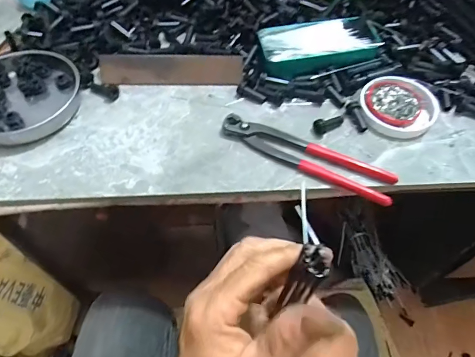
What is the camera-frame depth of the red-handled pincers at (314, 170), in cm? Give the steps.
Opposite edges: (221, 129), (391, 198)
Actual span across the view ~ 20.3 cm
Span in the image = sqrt((391 - 221)**2 + (198 - 129)**2) = 183 px
Focal length ~ 380 px
Distance = focal length * actual span / span in the image = 380 * 20.3 / 183 = 42.2 cm
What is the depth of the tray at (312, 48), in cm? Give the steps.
Opposite edges: (262, 55), (379, 37)
Actual span across the view ~ 15.7 cm
Span in the image = sqrt((379 - 262)**2 + (55 - 37)**2) = 118 px
Distance = focal length * actual span / span in the image = 380 * 15.7 / 118 = 50.6 cm
